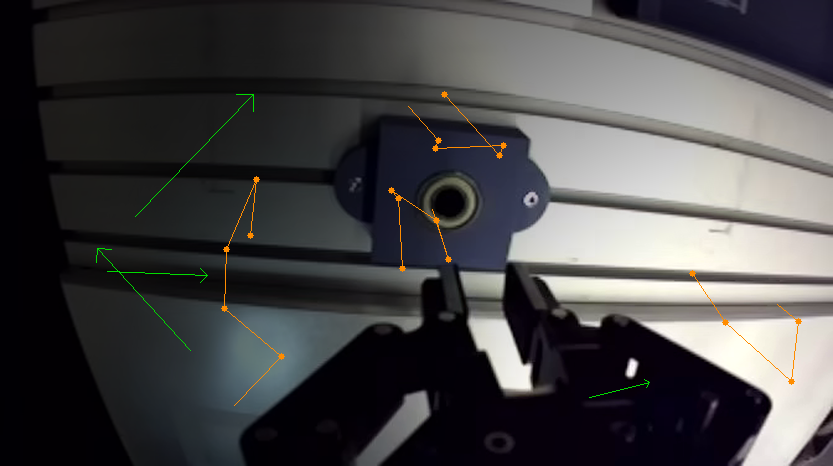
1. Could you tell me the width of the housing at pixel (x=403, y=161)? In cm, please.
Roughly 7.9 cm
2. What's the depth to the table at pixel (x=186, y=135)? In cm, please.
Roughly 24.5 cm
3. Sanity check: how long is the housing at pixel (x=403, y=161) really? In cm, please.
Roughly 11.8 cm
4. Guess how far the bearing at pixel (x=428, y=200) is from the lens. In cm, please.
Roughly 23.8 cm
